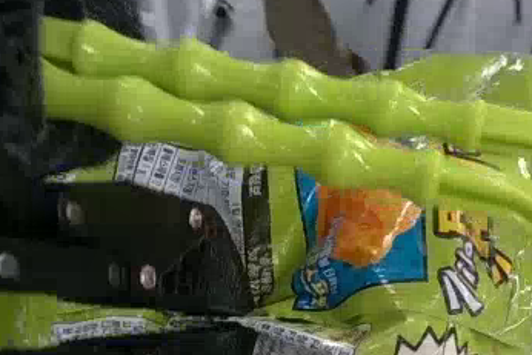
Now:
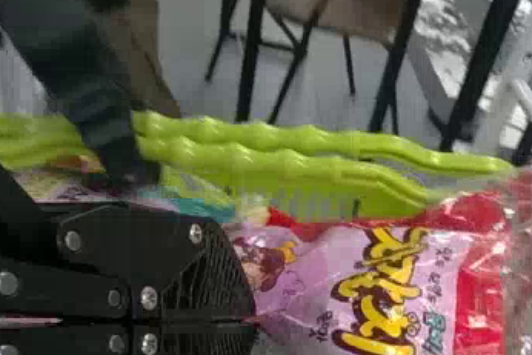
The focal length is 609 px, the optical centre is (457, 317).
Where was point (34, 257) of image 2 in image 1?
on the gripper
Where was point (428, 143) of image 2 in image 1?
out of view
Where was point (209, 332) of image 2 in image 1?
on the gripper
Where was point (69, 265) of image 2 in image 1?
on the gripper
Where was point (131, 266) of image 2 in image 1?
on the gripper
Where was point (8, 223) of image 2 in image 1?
on the gripper
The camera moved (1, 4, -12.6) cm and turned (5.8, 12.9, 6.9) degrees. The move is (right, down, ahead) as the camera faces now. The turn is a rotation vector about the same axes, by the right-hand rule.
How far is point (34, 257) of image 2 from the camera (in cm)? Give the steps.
In image 1: it moves with the camera, so can't triangulate
Estimated depth ≈ 10.8 cm
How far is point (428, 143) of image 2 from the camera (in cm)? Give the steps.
In image 1: out of view, so can't triangulate
Estimated depth ≈ 235.2 cm
